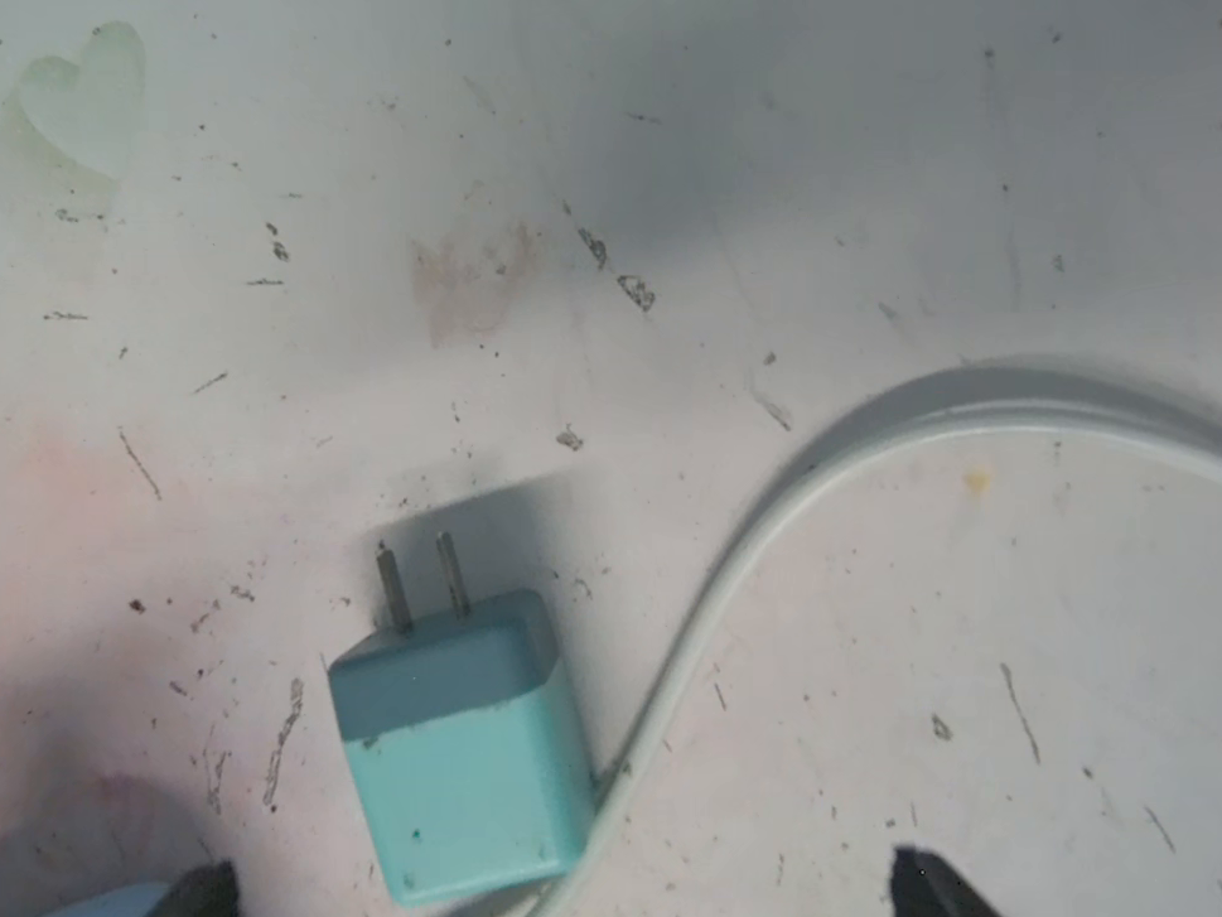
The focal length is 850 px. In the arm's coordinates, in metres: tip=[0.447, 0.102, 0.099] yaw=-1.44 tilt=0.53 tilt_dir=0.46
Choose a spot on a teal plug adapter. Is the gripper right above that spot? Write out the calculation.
Teal plug adapter: at (463, 756)
Going straight down, the gripper lands at: (620, 687)
Offset right in the picture ~ -0.026 m
Offset up in the picture ~ -0.006 m
Picture right, in the arm's axes = (cos(yaw), sin(yaw)) = (cos(-1.44), sin(-1.44)) = (0.130, -0.991)
Picture up, in the arm's axes = (-sin(yaw), cos(yaw)) = (0.991, 0.130)
Move = offset right * picture right + offset up * picture up = -0.026 * (0.130, -0.991) + (-0.006) * (0.991, 0.130) = (-0.009, 0.025) m
Goal = tip + move = (0.447, 0.102) + (-0.009, 0.025) = (0.438, 0.127) m
Length of the move = sqrt((-0.009)**2 + 0.025**2) = 0.027 m
Lined up (within 0.02 m)? 0.027 >= 0.02, so no
